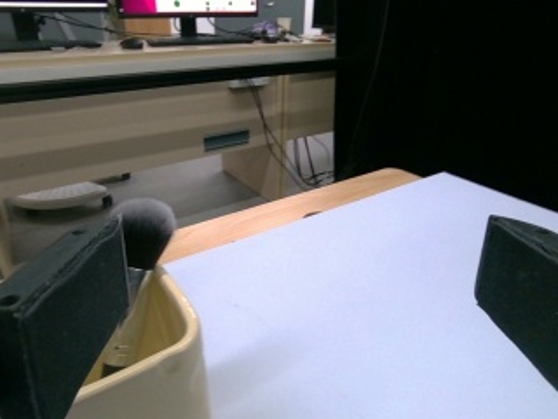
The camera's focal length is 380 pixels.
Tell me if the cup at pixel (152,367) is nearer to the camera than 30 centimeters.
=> yes
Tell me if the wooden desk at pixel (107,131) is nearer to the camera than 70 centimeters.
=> no
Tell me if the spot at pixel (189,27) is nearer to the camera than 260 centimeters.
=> yes
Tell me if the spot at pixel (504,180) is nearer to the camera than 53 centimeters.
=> no
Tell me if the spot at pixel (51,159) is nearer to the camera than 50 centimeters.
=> no
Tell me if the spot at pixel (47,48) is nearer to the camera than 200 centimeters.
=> yes
